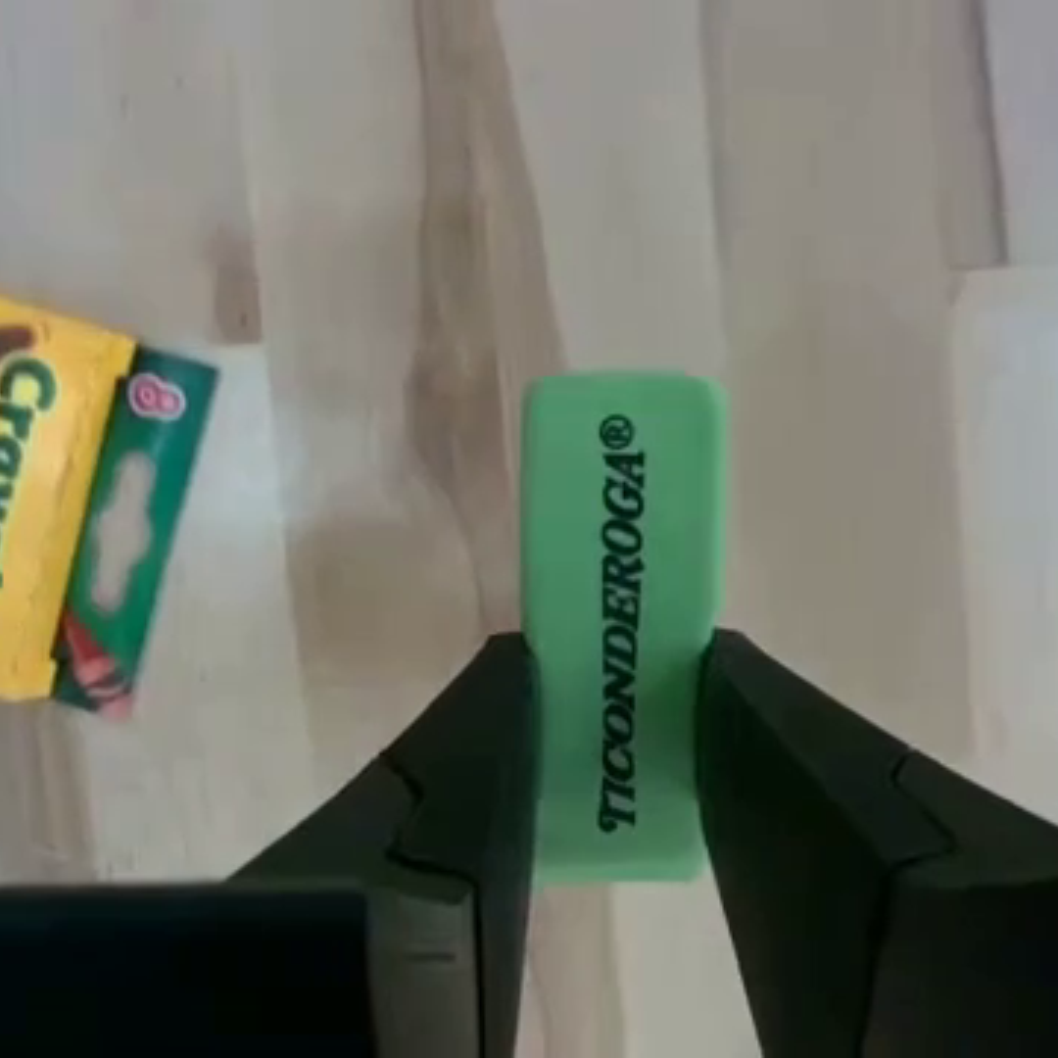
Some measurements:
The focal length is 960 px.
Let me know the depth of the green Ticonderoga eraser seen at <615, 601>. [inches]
~3.9 in
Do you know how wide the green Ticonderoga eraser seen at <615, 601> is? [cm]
~1.9 cm
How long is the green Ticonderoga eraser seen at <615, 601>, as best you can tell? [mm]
~54 mm
